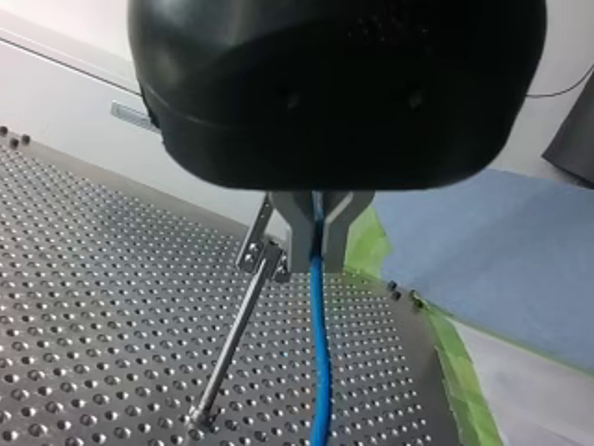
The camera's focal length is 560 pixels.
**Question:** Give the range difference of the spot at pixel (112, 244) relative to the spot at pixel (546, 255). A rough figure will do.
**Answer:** approx. -48 centimetres

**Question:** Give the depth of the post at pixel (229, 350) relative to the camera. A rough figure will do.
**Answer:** approx. 33 centimetres

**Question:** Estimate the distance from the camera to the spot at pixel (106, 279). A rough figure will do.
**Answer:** approx. 46 centimetres

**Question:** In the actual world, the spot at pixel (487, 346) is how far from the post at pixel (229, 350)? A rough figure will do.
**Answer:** approx. 44 centimetres

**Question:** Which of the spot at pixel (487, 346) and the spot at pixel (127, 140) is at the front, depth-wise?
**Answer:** the spot at pixel (487, 346)

